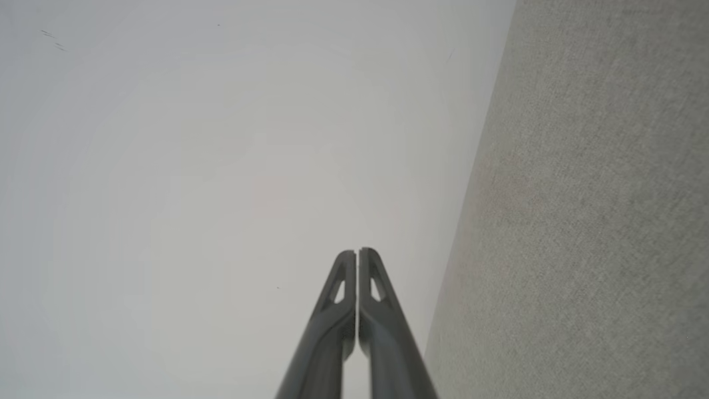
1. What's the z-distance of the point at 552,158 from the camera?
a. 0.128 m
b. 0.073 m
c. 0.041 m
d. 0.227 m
d
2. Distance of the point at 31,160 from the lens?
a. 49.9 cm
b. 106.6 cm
a
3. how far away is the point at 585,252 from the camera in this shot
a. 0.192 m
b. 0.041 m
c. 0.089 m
a
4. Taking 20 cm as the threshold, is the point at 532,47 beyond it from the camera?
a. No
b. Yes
b
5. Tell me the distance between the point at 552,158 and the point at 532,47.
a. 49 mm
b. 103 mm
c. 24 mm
b
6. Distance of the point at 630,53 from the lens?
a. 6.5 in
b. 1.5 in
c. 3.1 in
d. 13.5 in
a
